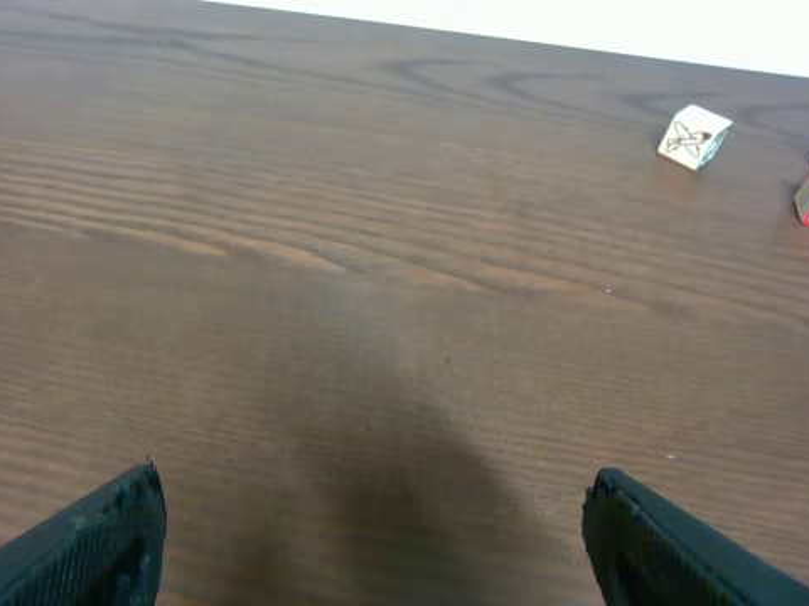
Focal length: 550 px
Along the approach axis only, how far from the fingertips to the squared-up cube at x=696, y=132?
Answer:
About 30.9 centimetres
Side offset from my fingertips to the squared-up cube at x=696, y=132?
Answer:
Right: 21.5 centimetres
up or down, end-effector frame, gripper line to the squared-up cube at x=696, y=132, how far
Answer:
Up: 1.6 centimetres
